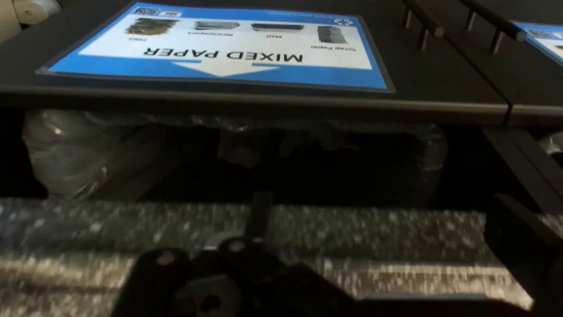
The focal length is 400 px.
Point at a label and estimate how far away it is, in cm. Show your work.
Position in the image: (250, 46)
Edge pixels: (89, 37), (375, 52)
Span in the image = √((375 - 89)² + (52 - 37)²) = 286 px
Real span ≈ 28.6 cm
Depth = focal length × real span / span in the image = 400 × 28.6 / 286 = 40.0 cm
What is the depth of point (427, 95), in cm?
33.4
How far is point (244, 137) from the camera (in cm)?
37.6
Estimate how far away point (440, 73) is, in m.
0.375
